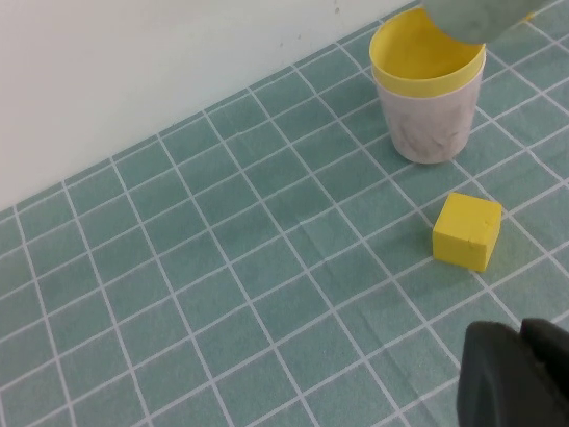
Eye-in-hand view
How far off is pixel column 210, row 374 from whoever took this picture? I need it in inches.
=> About 17.4 in.
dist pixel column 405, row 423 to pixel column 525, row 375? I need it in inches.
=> About 12.6 in.
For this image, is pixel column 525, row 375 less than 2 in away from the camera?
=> Nope.
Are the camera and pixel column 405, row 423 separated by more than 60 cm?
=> Nope.
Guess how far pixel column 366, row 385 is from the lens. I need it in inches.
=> About 16.2 in.
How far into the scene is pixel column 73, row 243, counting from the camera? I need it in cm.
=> About 54.4 cm.
